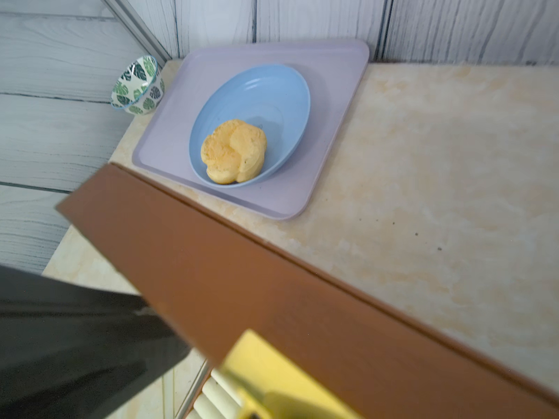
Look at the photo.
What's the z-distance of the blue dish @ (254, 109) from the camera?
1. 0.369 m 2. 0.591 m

1

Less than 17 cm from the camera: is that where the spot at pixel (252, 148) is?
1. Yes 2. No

2

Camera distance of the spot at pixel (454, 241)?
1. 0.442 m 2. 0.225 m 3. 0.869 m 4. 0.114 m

2

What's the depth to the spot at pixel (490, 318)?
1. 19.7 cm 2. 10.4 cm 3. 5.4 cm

1

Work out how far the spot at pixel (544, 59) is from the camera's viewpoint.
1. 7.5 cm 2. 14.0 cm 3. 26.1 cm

3

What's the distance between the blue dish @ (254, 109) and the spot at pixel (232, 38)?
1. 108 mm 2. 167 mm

2

